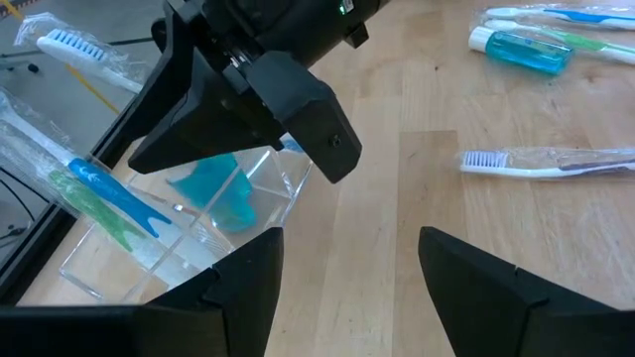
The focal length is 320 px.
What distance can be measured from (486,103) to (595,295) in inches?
6.74

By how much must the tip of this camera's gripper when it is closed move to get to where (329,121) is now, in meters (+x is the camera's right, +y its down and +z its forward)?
(-0.007, -0.041, 0.007)

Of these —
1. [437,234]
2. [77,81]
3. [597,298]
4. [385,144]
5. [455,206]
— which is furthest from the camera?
[77,81]

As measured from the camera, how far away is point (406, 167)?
0.262 meters

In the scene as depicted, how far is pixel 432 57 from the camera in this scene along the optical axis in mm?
343

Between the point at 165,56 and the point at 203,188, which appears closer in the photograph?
the point at 165,56

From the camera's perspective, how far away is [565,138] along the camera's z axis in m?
0.246

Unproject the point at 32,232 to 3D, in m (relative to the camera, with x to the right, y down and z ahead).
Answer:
(-0.257, 0.045, 0.283)

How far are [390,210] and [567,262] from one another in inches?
4.40

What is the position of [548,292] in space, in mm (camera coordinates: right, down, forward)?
(45, 22, 62)

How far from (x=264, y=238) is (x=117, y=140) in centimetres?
33.8

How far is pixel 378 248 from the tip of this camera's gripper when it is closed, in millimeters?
123

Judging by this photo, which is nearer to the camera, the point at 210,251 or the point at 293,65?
the point at 293,65

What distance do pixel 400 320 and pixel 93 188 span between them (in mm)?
191

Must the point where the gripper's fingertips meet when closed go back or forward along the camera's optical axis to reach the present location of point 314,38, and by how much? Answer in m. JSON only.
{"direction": "forward", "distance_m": 0.054}

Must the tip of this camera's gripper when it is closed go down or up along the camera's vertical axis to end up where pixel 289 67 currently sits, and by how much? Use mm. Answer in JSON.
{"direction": "up", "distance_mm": 59}

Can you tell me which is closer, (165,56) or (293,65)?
(293,65)

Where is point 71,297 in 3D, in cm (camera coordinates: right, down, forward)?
(-19.8, 9.3, 25.3)

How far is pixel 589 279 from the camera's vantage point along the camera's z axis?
18.5 cm

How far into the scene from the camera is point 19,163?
0.161 meters

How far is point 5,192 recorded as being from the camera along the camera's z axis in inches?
70.89

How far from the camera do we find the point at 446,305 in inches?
3.41

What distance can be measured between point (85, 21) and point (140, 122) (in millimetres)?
4098

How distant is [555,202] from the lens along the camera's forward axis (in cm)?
21.7

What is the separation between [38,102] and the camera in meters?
2.401

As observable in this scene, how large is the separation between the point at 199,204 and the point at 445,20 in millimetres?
352

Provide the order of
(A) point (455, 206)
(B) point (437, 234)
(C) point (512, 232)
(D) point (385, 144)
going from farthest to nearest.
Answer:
(D) point (385, 144) > (A) point (455, 206) > (C) point (512, 232) > (B) point (437, 234)
